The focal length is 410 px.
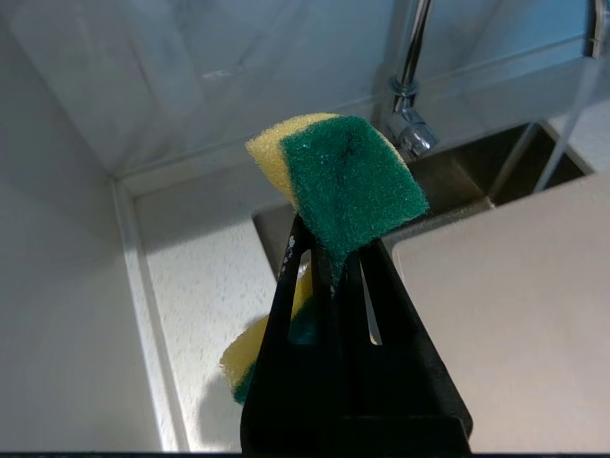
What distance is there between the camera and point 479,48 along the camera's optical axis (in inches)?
26.96

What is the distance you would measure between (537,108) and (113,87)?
26.60 inches

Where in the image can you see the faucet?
(408, 83)

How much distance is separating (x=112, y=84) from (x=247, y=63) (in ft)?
0.57

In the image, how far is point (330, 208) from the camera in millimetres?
93

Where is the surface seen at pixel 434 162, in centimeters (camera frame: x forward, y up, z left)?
(71.9, 11.4, -22.1)

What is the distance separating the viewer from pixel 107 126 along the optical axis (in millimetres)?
545

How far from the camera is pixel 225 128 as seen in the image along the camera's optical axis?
2.033 ft

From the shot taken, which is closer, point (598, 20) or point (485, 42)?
point (598, 20)

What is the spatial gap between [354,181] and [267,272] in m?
0.49

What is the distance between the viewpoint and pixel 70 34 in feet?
1.48

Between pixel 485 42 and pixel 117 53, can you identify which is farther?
pixel 485 42

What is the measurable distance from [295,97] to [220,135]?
12.6 cm

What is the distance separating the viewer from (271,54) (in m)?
0.56

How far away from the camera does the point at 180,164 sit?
2.066ft

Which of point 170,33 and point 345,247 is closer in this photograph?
point 345,247

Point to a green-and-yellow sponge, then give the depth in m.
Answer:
(345,178), 0.094 m

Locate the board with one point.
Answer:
[555, 305]

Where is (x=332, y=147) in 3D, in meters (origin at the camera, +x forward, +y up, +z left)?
(0.094, 0.018, -0.006)

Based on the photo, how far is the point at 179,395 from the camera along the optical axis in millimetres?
494
